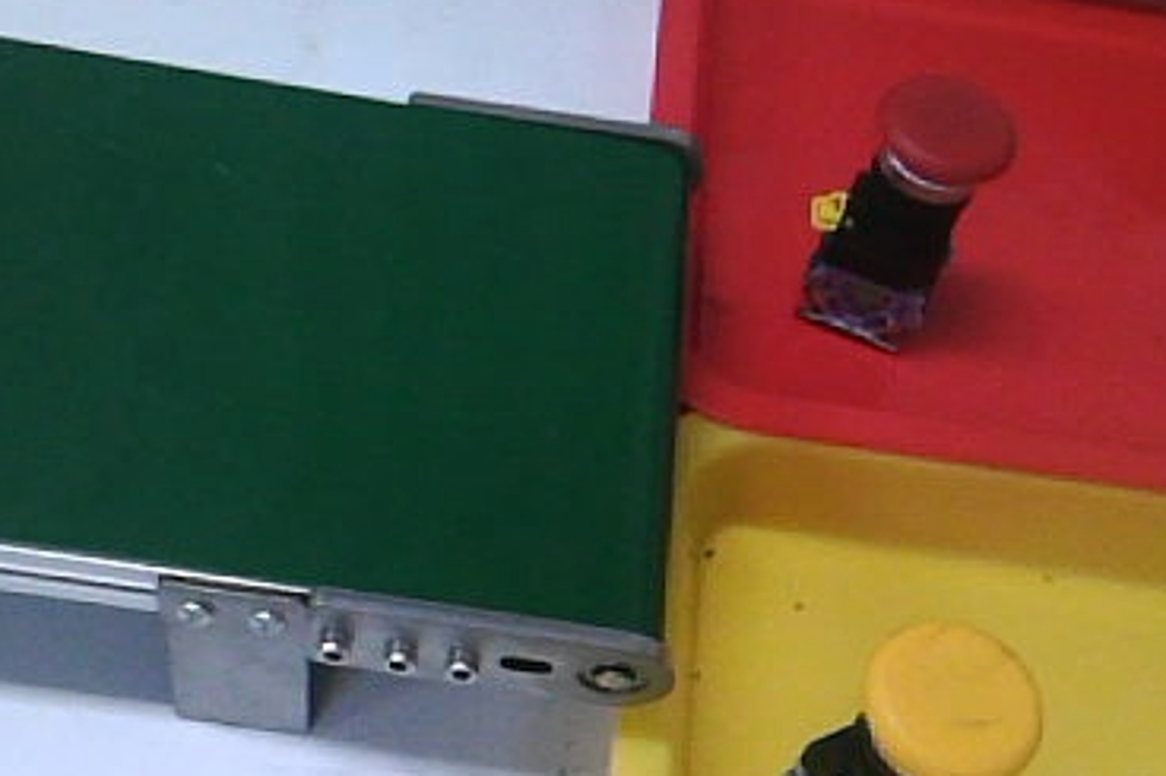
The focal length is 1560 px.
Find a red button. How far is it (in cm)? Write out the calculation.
Location: (948, 128)
Endpoints: (899, 83), (993, 177)
Size in the image = √((993 - 899)² + (177 - 83)²) = 133 px
Physical size ≈ 3.6 cm
Depth = focal length · physical size / size in the image = 1560 · 3.6 / 133 = 42.2 cm
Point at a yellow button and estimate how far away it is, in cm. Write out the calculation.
Location: (955, 711)
Endpoints: (866, 706), (1037, 706)
Size in the image = 1037 - 866 = 171 px
Physical size ≈ 3.6 cm
Depth = focal length · physical size / size in the image = 1560 · 3.6 / 171 = 32.8 cm
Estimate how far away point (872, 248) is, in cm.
44.3
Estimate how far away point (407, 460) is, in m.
0.355
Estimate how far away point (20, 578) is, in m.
0.339
